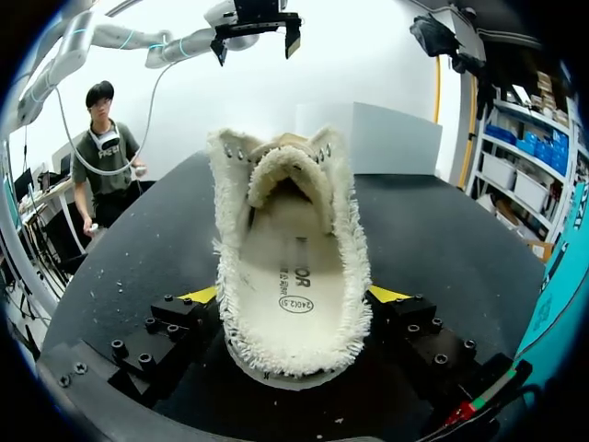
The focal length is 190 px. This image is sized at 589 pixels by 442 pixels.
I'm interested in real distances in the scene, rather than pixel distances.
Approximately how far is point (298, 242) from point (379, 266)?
7.6 centimetres

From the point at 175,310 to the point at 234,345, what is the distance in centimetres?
2.8

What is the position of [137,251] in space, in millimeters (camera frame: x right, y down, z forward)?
(-163, 34, 150)

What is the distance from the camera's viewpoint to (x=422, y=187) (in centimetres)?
32.4

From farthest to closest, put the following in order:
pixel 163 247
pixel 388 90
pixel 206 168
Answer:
1. pixel 388 90
2. pixel 206 168
3. pixel 163 247

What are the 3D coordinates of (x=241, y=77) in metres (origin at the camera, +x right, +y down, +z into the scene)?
(-0.412, -1.072, 1.149)

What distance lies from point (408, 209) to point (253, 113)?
1444 mm

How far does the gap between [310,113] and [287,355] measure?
0.539m

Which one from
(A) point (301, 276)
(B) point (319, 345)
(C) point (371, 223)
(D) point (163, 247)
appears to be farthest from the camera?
(C) point (371, 223)

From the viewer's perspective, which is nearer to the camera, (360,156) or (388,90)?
(360,156)

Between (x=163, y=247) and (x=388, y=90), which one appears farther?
(x=388, y=90)

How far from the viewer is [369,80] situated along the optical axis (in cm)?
127.9

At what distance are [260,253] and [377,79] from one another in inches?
73.05

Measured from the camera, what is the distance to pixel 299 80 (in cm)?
123.6

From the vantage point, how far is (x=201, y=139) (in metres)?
1.360

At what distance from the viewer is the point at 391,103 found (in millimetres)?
1404

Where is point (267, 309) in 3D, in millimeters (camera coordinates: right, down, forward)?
(-13, 42, 83)

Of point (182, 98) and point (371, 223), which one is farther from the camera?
point (182, 98)

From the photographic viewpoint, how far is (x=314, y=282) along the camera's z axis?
0.100 meters

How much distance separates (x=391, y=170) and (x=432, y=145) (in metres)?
0.150

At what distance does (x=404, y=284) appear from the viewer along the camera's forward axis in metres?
0.129

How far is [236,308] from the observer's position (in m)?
0.073

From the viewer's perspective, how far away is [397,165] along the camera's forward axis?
375 mm
